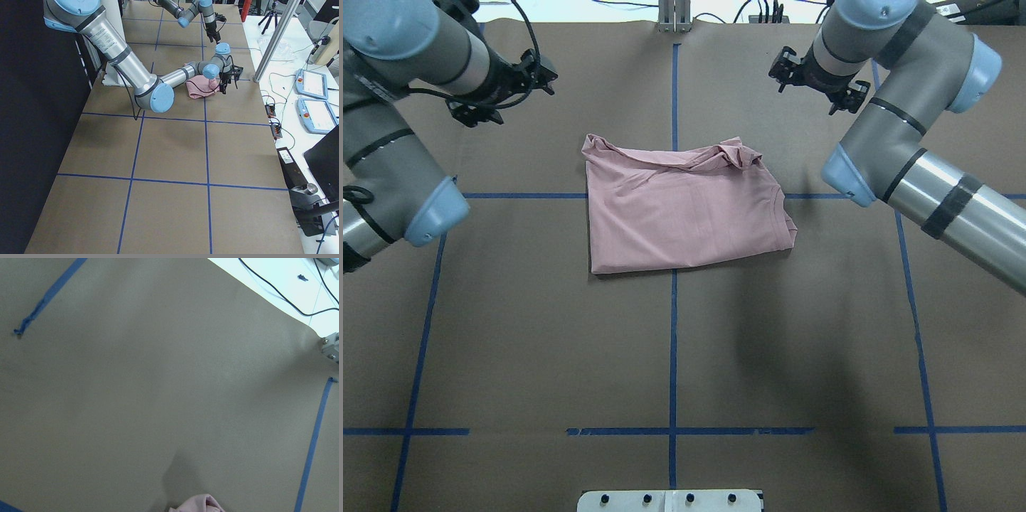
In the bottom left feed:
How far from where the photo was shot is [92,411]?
273mm

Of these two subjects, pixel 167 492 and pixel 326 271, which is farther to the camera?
pixel 326 271

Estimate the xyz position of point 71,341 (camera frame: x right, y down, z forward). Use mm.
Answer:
(-114, -53, 287)

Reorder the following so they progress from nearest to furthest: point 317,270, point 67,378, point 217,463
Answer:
point 67,378
point 217,463
point 317,270

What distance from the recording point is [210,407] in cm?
31.9

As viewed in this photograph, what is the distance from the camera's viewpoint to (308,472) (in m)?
0.337

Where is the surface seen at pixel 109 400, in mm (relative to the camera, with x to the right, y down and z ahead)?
(-69, 16, 282)

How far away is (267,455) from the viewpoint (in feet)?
1.067

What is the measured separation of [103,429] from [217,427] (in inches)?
5.50

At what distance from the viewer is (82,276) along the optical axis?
0.311 meters

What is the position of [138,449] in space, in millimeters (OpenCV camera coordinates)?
(-36, 71, 277)

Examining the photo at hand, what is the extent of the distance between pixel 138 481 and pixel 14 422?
0.142 meters

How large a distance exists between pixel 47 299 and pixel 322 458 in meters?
0.421

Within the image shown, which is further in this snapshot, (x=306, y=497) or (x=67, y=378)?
(x=306, y=497)

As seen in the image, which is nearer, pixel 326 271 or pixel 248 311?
pixel 248 311

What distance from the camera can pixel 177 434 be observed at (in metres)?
0.296

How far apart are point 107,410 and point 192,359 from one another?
0.424 ft

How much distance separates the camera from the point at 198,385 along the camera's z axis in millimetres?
322

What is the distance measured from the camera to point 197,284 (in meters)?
0.363

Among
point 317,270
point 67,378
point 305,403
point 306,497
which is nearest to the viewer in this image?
point 67,378

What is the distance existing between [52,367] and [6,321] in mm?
71

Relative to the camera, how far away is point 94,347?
0.293 m

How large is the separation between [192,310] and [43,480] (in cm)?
27.6
